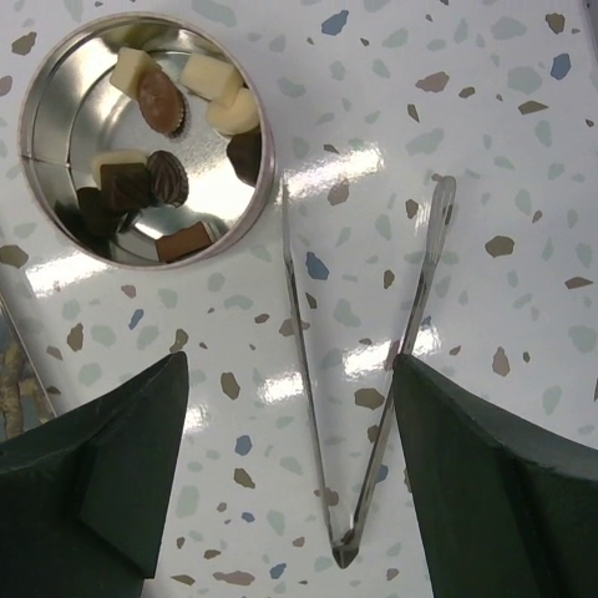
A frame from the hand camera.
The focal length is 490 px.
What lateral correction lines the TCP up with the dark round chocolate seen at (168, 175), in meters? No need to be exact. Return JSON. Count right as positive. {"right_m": -0.08}
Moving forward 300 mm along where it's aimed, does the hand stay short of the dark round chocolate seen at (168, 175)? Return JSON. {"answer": false}
